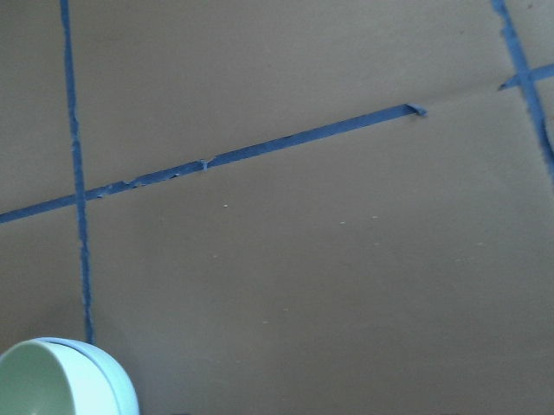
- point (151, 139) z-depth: 37.0 cm.
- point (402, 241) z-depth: 30.6 cm.
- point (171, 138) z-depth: 36.5 cm.
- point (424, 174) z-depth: 31.1 cm.
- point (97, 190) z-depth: 37.4 cm.
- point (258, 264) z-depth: 32.8 cm.
